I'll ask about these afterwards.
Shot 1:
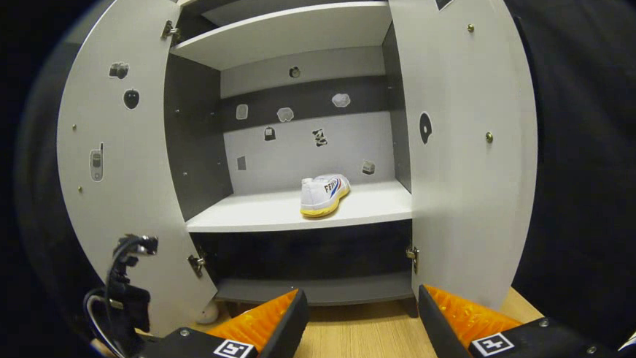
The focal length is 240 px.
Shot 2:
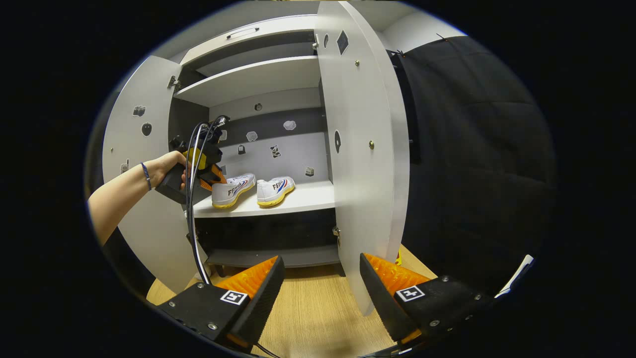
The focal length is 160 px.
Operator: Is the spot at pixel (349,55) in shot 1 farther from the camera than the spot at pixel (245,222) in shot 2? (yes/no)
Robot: No
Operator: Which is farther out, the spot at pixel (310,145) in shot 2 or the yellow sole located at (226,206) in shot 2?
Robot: spot at pixel (310,145) in shot 2
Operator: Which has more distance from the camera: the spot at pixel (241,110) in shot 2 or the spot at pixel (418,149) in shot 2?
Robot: spot at pixel (418,149) in shot 2
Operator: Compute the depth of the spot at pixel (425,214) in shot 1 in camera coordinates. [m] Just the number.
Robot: 0.306
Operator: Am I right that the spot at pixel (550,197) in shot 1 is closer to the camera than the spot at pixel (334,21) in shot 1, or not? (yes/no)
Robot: No
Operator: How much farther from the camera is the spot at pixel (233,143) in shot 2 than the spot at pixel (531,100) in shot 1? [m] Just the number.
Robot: 0.489
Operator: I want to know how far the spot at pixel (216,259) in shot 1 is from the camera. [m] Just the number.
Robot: 0.572
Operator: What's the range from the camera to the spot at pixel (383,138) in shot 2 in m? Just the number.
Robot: 0.108
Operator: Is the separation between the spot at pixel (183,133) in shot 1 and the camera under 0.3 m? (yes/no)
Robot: No
